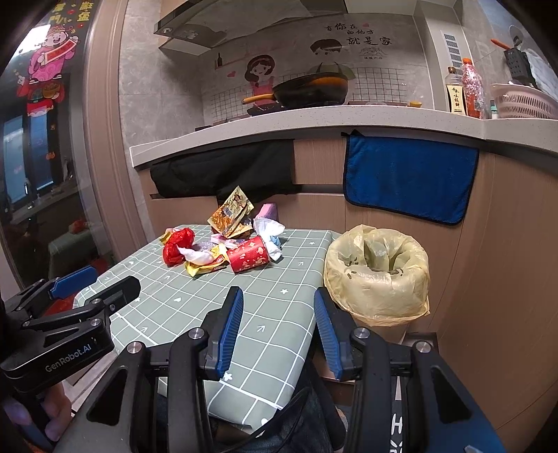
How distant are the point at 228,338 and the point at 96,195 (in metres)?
1.06

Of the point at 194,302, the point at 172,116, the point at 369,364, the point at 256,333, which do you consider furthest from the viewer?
the point at 172,116

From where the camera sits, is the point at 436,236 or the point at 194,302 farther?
the point at 436,236

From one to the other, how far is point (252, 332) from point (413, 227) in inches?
19.36

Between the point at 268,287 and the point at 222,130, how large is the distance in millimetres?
485

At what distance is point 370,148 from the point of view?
0.47 meters

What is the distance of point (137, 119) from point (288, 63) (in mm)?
846

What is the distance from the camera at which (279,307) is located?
35.5 centimetres

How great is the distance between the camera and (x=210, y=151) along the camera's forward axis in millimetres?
664

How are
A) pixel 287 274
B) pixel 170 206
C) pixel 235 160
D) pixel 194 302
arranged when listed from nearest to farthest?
pixel 194 302
pixel 287 274
pixel 235 160
pixel 170 206

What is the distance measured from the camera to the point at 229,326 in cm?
8.8

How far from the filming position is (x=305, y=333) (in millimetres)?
304

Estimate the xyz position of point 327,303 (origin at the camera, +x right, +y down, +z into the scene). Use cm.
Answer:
(2.5, 3.4, 10.3)

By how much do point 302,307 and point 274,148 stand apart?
1.423 feet

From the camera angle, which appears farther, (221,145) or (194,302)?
(221,145)

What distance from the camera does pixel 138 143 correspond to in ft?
2.76

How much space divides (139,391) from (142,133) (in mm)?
1183

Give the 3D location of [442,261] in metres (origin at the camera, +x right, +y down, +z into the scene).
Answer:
(0.494, 0.073, 0.501)

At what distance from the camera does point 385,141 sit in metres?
0.45

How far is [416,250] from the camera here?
0.41 metres

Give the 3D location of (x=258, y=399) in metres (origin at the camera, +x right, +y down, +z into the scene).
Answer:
(-0.023, 0.194, 0.201)

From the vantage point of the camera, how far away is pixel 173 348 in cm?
6.8

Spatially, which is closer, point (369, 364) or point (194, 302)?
point (369, 364)
